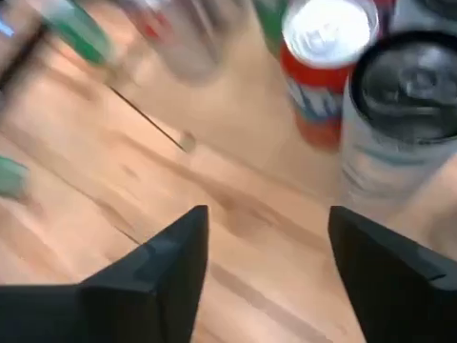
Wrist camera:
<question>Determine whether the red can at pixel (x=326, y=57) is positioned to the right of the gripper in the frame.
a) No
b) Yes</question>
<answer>b</answer>
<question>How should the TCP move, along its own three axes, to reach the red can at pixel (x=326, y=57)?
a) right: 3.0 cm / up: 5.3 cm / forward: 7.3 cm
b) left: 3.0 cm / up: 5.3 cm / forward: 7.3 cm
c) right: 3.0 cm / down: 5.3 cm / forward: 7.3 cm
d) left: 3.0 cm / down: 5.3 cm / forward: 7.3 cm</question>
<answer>a</answer>
